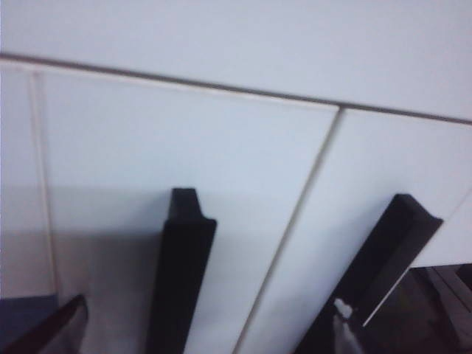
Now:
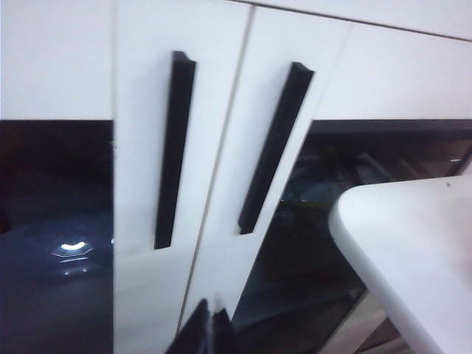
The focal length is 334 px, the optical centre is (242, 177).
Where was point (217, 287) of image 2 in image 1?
out of view
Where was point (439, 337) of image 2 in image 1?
out of view
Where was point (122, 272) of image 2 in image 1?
out of view
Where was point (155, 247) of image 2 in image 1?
out of view
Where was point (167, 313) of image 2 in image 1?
out of view
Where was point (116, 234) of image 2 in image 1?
out of view
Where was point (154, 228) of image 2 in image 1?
out of view
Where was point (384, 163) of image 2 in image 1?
out of view
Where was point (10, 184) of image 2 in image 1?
out of view
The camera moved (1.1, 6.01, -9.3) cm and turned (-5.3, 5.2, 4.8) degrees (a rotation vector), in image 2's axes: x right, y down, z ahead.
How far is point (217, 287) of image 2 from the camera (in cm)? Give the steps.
Match in image 1: out of view, so can't triangulate
Depth: about 36.0 cm
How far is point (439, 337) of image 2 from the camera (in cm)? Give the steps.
Match in image 1: out of view, so can't triangulate
Depth: about 17.1 cm
